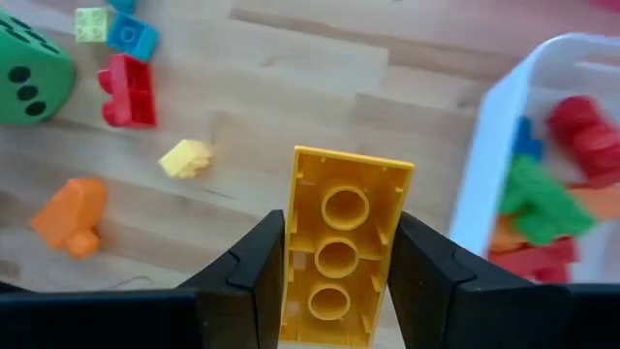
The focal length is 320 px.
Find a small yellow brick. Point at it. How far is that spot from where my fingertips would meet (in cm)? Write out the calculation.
Where the fingertips would meet: at (340, 227), depth ≈ 10.9 cm
Small yellow brick: at (186, 160), depth ≈ 27.5 cm
Forward = object depth - fingertip depth = 27.5 - 10.9 = 16.6 cm
Right of the fingertips ≈ -11.8 cm
Down from the fingertips ≈ -3.0 cm
Straight-line distance = √(forward² + right² + down²) = √(16.6² + (-11.8)² + (-3.0)²) = 20.6 cm
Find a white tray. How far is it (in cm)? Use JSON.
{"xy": [504, 145], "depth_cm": 20.4}
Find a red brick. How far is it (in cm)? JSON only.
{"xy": [126, 90], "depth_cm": 27.9}
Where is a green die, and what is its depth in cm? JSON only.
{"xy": [31, 68], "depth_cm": 27.2}
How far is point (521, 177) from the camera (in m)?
0.210
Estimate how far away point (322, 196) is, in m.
0.090
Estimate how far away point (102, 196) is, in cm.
31.3
